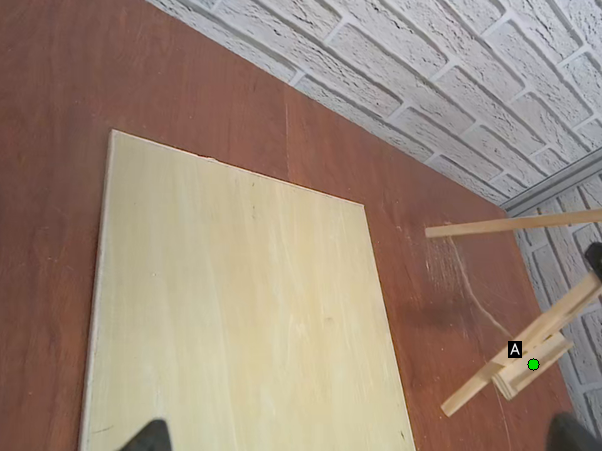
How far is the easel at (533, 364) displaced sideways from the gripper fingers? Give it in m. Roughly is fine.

right by 0.18

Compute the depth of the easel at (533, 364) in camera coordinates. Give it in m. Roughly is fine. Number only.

0.43

